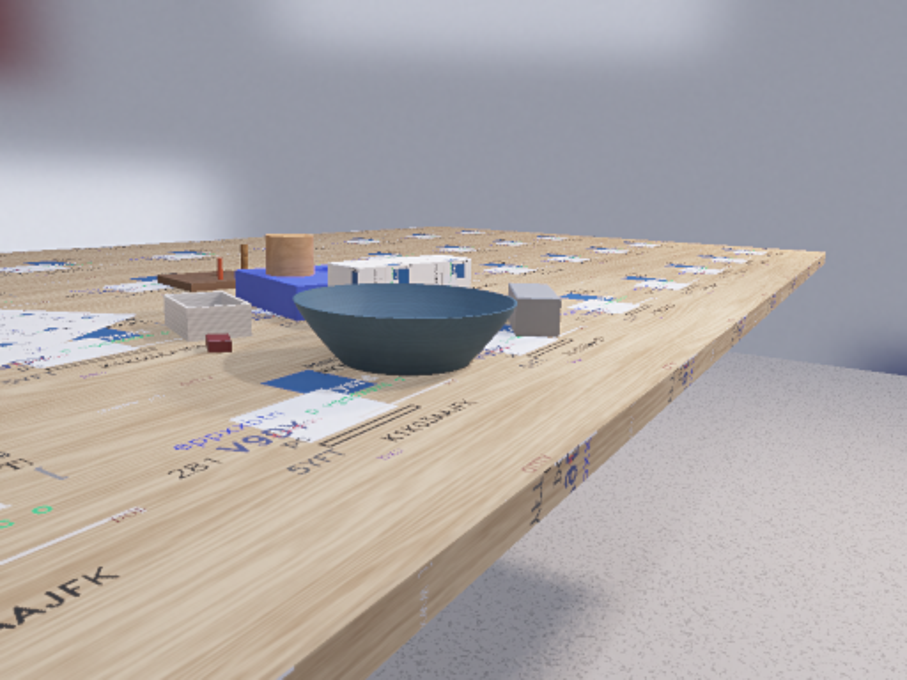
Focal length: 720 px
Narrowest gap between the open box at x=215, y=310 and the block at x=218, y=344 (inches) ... 0.8
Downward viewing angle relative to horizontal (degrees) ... 12
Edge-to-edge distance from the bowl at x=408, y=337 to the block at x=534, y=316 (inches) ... 2.1
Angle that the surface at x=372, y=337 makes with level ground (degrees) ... 56
